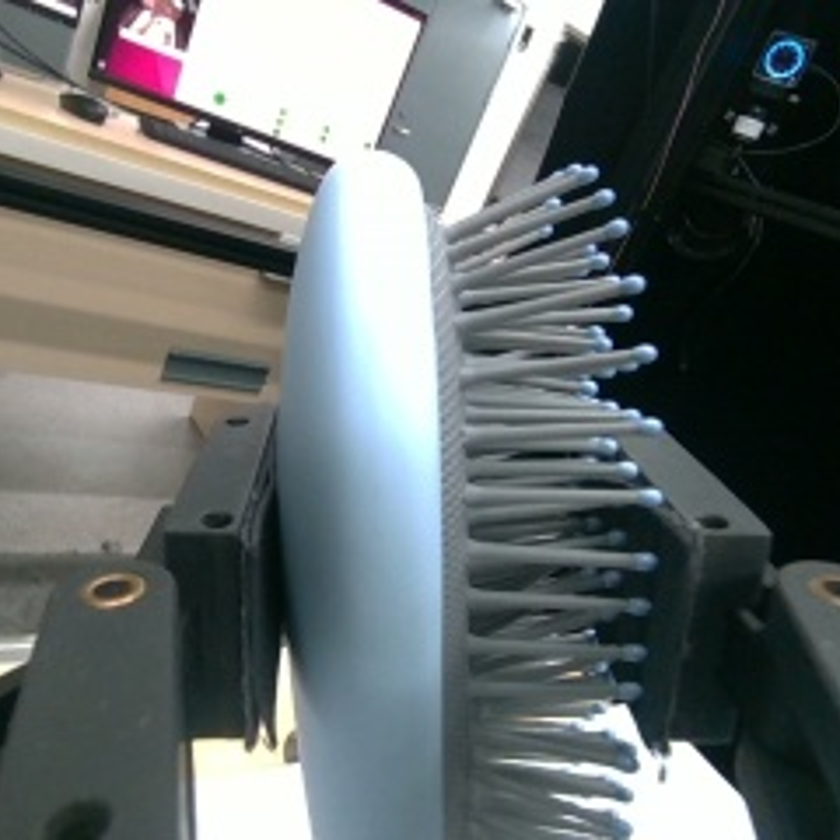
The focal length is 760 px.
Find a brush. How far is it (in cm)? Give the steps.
Location: (467, 568)
Edges: (281, 497), (663, 497)
Size in the image = 663 − 281 = 382 px
Actual size ≈ 4.2 cm
Distance = focal length × actual size ÷ size in the image = 760 × 4.2 ÷ 382 = 8.4 cm
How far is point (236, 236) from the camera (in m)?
0.996
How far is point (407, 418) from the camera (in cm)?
7.8
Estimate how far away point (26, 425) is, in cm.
179.3
